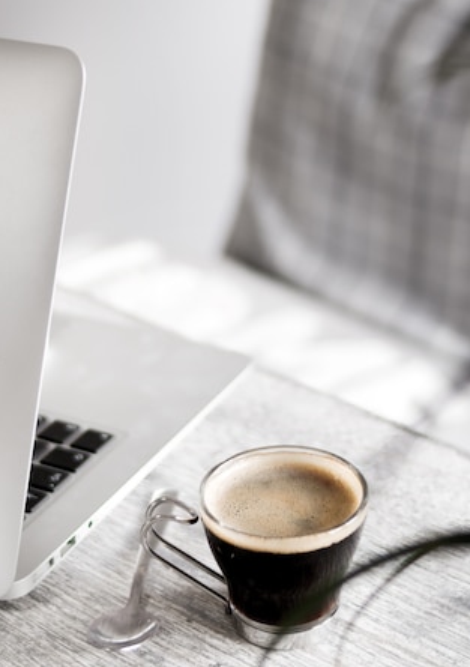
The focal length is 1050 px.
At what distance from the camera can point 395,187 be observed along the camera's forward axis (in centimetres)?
133

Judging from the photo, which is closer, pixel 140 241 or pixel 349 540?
pixel 349 540

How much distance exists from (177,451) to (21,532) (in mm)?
201

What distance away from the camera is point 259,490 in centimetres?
59

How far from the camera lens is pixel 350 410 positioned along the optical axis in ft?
2.68

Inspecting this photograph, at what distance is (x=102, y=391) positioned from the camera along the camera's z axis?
2.54ft

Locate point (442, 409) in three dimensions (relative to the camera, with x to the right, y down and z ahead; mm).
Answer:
(237, 87, 1206)

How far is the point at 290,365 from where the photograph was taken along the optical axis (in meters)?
1.22

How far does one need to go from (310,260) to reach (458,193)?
0.25m

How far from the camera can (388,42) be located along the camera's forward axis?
4.37 feet

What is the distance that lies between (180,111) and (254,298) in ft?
2.15

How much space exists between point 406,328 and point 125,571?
80 cm

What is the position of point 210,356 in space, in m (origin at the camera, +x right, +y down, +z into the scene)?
(-0.02, 0.02, 0.82)

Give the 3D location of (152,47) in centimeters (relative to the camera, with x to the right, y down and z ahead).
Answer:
(-14, -47, 176)

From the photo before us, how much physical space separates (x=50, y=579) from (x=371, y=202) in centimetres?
86

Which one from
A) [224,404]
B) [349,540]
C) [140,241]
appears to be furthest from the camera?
[140,241]

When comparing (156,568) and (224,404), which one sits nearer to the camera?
(156,568)

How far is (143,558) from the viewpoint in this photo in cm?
60

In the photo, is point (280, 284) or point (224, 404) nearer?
point (224, 404)

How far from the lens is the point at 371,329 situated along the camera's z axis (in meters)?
1.36

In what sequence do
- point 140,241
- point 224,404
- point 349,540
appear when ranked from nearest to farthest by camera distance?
point 349,540 < point 224,404 < point 140,241

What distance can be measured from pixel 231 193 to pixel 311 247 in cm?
60

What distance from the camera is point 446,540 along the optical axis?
0.33 metres
